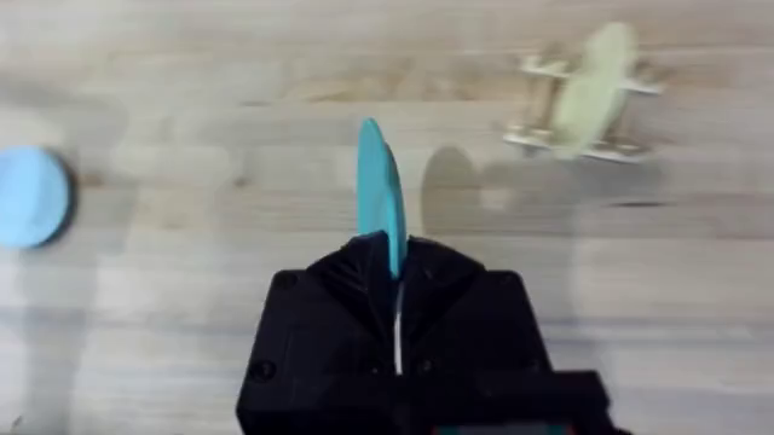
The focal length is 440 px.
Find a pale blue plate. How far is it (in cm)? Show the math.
Position in the image: (30, 196)
Endpoints: (39, 148), (39, 247)
Apparent size = 247 - 148 = 99 px
True size: about 11.2 cm
Distance = focal length * true size / apparent size = 440 * 11.2 / 99 = 49.8 cm
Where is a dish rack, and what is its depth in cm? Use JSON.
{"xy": [587, 97], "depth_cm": 36.7}
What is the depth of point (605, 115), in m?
0.32
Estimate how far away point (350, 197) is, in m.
0.46
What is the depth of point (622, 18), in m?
0.43
